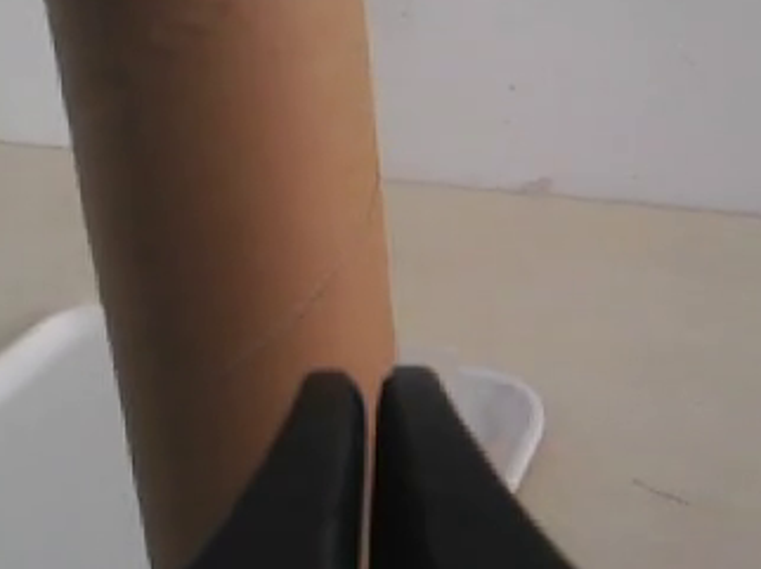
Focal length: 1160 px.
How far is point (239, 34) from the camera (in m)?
0.163
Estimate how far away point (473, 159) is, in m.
0.688
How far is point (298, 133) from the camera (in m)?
0.170
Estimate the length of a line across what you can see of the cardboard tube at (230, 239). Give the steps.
Real span ≈ 4.7 cm
Edge pixels: (96, 264), (382, 212)
Span in the image = √((382 - 96)² + (264 - 212)²) = 291 px
